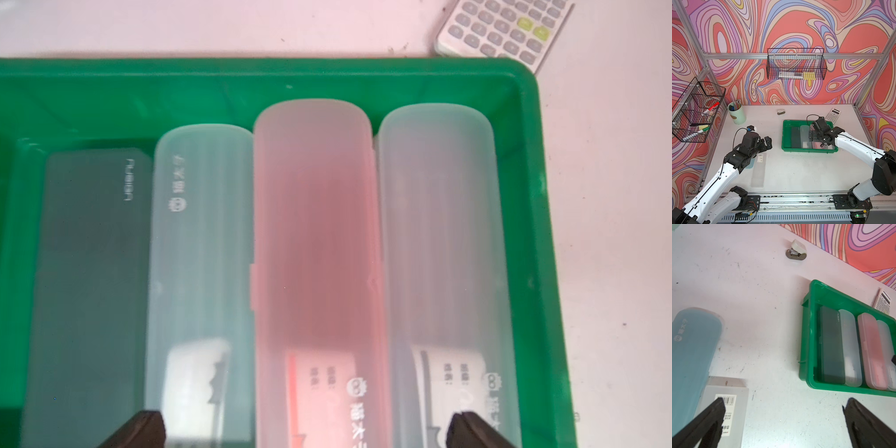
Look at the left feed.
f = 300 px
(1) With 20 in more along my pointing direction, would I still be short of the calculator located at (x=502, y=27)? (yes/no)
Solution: no
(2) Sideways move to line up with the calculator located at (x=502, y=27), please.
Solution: right by 147 mm
